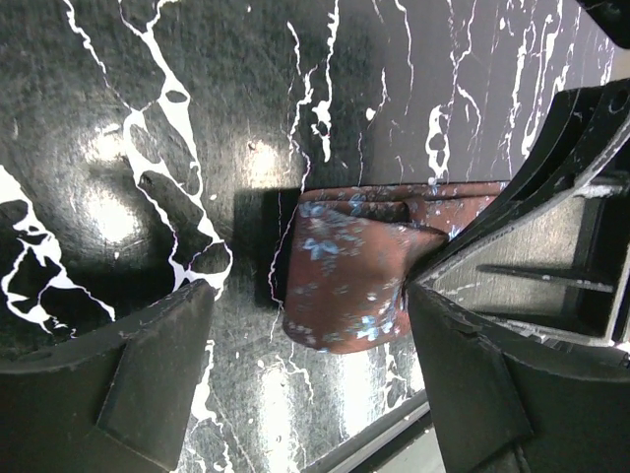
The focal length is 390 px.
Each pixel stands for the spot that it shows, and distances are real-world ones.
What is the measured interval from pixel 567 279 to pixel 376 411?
0.155 metres

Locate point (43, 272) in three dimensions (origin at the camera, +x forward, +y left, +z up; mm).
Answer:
(118, 84, -10)

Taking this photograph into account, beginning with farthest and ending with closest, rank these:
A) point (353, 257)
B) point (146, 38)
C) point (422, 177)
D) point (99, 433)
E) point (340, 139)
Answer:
1. point (422, 177)
2. point (340, 139)
3. point (353, 257)
4. point (146, 38)
5. point (99, 433)

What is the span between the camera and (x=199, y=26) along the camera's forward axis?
0.131m

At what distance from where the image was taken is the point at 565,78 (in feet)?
1.083

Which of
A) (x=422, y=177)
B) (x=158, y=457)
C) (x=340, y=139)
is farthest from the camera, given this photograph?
(x=422, y=177)

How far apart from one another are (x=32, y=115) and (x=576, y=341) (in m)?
0.207

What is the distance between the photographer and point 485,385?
0.273ft

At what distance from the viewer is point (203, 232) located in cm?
14.8

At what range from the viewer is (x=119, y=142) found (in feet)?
0.404

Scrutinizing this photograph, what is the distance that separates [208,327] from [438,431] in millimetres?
85

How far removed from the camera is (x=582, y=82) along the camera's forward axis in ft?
1.169

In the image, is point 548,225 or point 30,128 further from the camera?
point 548,225

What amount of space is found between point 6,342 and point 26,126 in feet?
0.213

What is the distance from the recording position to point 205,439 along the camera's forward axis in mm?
171

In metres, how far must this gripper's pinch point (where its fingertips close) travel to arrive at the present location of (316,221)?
0.027

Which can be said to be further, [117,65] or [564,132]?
[564,132]

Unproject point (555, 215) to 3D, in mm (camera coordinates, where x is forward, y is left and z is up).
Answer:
(151, -95, 10)

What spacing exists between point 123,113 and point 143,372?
0.082 metres

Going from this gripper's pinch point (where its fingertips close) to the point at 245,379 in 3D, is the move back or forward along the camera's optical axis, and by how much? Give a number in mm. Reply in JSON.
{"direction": "forward", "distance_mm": 29}

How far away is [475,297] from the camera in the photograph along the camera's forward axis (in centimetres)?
16.5

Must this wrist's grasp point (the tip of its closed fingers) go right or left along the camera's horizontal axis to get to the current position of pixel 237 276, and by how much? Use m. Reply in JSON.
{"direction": "left", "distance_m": 0.032}

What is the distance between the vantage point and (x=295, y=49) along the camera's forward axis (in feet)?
0.513

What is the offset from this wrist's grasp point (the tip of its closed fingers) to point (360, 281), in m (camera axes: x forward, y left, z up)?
(0.002, -0.019, 0.003)

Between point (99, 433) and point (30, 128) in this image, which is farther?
point (30, 128)

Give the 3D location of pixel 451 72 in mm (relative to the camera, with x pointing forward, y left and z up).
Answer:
(226, -80, 100)

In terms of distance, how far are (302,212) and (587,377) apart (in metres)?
0.115
